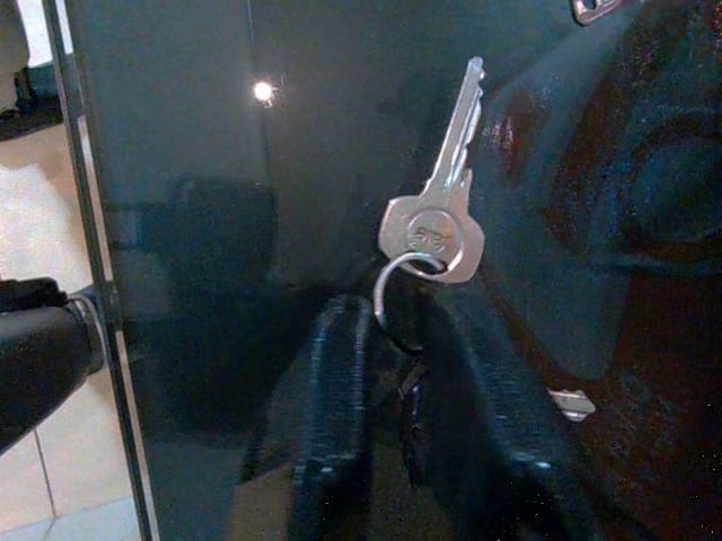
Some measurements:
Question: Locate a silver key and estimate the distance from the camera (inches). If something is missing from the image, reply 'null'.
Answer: x=434, y=221, 3.9 inches

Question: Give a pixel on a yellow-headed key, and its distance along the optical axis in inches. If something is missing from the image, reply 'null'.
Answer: null

